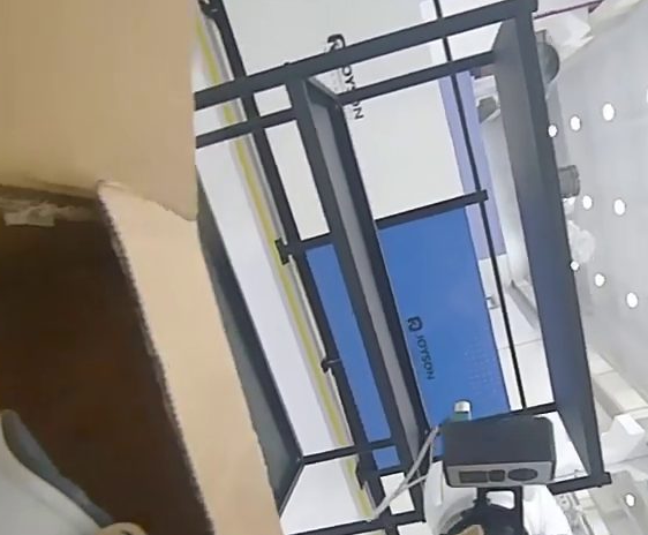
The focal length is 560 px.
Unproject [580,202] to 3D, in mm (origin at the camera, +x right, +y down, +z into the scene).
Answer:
(2788, -762, 5953)

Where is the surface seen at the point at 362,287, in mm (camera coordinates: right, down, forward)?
(62, 32, 920)

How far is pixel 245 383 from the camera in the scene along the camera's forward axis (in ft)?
4.09

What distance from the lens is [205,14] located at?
290.8 centimetres

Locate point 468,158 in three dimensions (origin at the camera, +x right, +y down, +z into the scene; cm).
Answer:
(72.2, -54.7, 285.9)

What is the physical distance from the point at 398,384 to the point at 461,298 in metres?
1.97

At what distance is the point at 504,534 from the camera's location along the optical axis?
0.33 metres

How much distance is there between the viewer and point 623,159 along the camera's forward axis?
18.199ft

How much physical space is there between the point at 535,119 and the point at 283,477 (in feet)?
3.05

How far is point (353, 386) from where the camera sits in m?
3.33

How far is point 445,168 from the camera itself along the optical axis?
2880mm

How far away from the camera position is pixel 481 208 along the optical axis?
2861mm

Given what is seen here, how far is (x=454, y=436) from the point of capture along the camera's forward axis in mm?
302

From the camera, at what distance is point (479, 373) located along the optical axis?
294.9 cm
